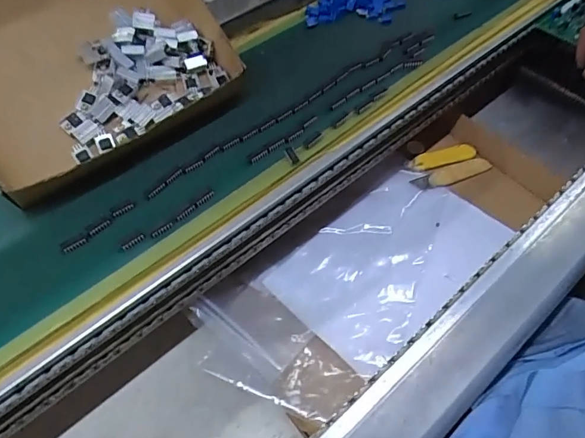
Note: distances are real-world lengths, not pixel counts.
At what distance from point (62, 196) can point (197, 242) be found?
132 millimetres

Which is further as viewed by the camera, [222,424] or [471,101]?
[471,101]

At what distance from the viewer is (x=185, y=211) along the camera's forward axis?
13.90 inches

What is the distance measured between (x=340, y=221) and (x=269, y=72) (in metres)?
0.192

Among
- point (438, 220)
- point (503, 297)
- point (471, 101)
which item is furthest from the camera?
point (471, 101)

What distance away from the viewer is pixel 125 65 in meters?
0.415

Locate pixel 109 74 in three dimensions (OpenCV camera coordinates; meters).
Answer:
(-0.163, -0.129, 0.397)

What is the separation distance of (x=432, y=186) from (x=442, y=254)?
3.50 inches

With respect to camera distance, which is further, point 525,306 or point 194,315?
point 194,315

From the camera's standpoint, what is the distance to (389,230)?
0.475 meters

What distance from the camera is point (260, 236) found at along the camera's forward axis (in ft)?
1.261

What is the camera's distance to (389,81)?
433 millimetres

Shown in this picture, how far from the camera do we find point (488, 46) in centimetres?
47.8

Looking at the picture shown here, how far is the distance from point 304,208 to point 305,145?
5.6 cm

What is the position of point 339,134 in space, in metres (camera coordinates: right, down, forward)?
(0.041, -0.075, 0.397)

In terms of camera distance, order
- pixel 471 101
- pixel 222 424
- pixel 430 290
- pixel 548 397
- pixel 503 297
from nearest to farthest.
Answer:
pixel 548 397
pixel 503 297
pixel 222 424
pixel 430 290
pixel 471 101

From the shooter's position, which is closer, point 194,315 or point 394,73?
point 194,315

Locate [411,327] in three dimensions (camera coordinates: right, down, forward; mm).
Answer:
(107, 98, 407)

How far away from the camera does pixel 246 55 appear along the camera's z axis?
0.494m

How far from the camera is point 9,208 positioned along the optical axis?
372mm

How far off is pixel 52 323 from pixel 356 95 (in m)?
0.314

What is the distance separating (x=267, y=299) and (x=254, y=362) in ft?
0.222

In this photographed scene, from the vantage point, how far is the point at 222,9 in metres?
0.585
